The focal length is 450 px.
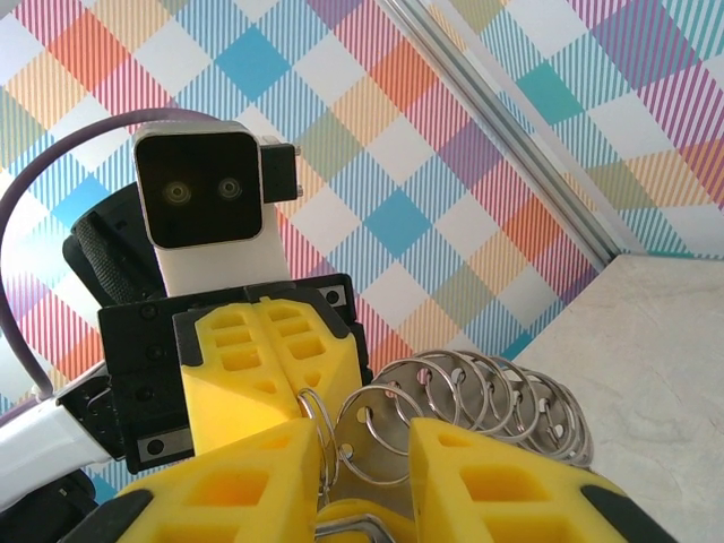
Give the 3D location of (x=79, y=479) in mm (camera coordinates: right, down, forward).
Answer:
(-259, 193, 412)

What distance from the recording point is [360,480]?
0.366ft

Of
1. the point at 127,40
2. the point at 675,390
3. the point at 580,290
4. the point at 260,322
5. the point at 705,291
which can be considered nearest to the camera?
the point at 260,322

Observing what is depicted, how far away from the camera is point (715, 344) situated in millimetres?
484

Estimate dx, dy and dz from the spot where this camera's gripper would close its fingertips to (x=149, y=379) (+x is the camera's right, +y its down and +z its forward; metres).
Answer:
(-0.077, 0.004, 0.070)

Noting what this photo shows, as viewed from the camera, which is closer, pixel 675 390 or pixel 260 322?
pixel 260 322

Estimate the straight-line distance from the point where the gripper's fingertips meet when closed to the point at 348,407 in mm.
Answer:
25

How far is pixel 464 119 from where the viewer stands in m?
0.762

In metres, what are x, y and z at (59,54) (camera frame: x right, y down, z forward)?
(-0.453, -0.332, 0.671)

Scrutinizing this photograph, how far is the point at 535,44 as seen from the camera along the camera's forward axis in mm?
579

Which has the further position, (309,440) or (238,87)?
(238,87)

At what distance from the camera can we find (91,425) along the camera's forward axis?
273mm

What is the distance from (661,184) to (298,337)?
0.636m

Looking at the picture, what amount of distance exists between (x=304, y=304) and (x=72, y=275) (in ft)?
2.284

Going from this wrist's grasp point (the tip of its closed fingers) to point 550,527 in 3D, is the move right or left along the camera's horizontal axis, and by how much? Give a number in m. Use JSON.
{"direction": "right", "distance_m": 0.024}

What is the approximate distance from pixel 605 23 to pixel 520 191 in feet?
1.105

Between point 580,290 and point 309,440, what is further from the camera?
point 580,290

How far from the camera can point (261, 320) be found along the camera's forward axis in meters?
0.146

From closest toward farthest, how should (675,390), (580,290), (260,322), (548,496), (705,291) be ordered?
(548,496) < (260,322) < (675,390) < (705,291) < (580,290)

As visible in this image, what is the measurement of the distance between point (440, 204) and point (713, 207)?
37.4cm

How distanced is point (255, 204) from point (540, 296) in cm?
74.6

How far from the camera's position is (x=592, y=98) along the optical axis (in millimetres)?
574

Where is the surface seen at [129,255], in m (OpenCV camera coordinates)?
(-0.113, -0.009, 0.220)

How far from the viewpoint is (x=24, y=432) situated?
299 millimetres

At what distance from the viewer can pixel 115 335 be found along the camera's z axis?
0.156 meters

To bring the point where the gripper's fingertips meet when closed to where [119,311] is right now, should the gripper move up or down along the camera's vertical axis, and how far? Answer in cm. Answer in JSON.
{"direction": "up", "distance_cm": 2.2}

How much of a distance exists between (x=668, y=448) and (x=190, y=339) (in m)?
0.489
